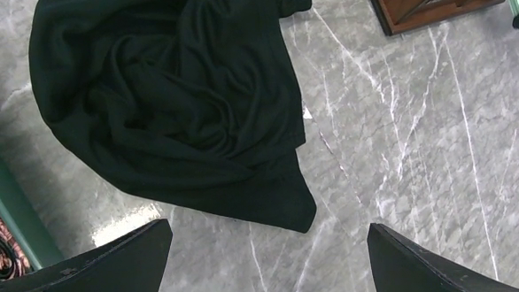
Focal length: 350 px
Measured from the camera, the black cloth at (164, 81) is 26.9 cm away.
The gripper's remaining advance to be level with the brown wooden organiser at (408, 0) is 29.6 cm.
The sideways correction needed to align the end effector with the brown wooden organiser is 13.3 cm to the right.
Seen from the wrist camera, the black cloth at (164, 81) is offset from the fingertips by 8.8 cm to the left.
